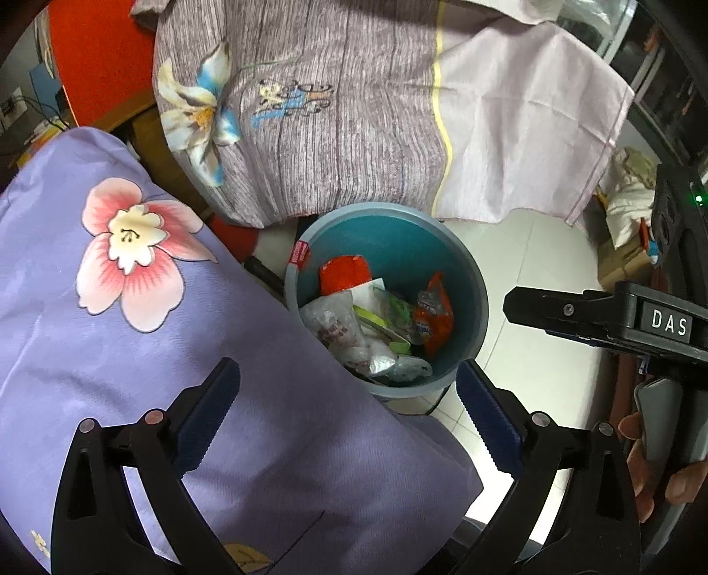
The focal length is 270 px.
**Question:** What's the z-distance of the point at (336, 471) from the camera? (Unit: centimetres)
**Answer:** 14.1cm

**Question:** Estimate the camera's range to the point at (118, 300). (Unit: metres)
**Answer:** 0.157m

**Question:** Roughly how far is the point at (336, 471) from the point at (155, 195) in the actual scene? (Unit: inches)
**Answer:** 11.5in

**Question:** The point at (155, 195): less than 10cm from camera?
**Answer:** no

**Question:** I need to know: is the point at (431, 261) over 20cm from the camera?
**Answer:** yes

